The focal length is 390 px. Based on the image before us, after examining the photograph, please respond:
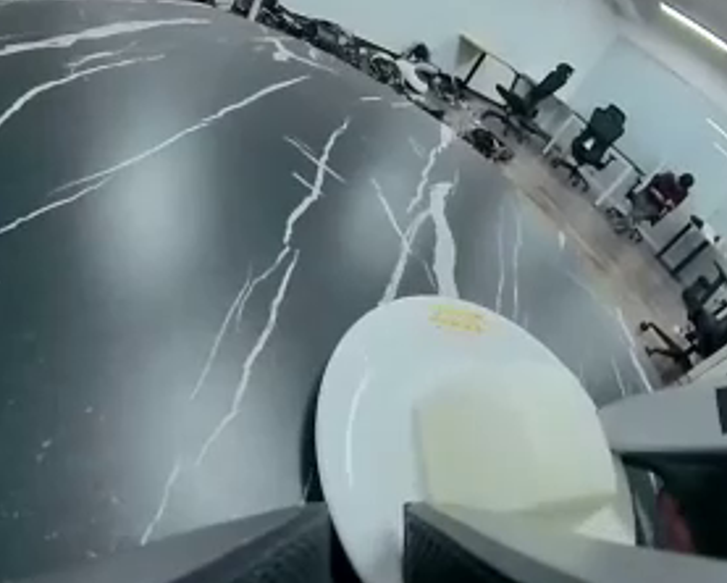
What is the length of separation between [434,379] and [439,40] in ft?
17.055

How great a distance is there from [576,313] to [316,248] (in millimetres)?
220

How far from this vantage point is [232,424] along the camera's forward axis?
0.111 metres

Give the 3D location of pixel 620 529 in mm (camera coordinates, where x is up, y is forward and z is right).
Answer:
(-102, 135, 111)

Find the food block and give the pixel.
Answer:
(526, 455)

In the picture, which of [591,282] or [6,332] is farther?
[591,282]

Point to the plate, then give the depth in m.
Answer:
(381, 410), 0.132 m

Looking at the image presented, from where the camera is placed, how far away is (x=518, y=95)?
14.173 ft

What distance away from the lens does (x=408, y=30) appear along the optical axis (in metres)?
4.060

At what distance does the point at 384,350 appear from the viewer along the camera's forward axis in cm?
14.6

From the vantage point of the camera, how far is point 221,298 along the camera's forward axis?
14.1 centimetres

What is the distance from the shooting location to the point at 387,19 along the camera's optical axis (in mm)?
3902

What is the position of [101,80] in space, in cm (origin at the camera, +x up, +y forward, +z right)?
(12.9, 19.8, -15.8)

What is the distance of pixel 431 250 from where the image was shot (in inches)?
9.38

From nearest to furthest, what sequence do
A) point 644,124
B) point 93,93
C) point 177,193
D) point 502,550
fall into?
1. point 502,550
2. point 177,193
3. point 93,93
4. point 644,124

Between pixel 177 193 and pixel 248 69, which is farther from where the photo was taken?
pixel 248 69

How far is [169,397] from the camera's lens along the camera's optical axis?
10.7cm

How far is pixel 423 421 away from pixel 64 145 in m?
0.197

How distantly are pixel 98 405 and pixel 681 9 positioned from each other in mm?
7366
